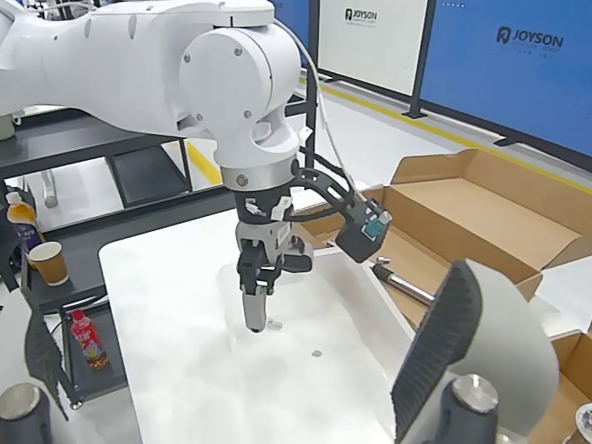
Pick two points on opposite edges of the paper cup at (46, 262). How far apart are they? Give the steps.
Real span ~ 11.9 cm
Edge pixels: (42, 243), (52, 285)
Apparent span = sqrt((52 - 42)**2 + (285 - 243)**2) = 43 px
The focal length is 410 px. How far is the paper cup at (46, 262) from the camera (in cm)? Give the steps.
Distance from the camera = focal length * real span / apparent span = 410 * 11.9 / 43 = 113.5 cm
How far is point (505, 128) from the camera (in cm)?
234.9
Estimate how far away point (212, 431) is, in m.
0.434
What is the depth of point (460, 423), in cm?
7.1
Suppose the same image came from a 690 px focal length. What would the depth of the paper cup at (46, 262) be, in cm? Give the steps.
Distance from the camera = focal length * real span / apparent span = 690 * 11.9 / 43 = 191.0 cm
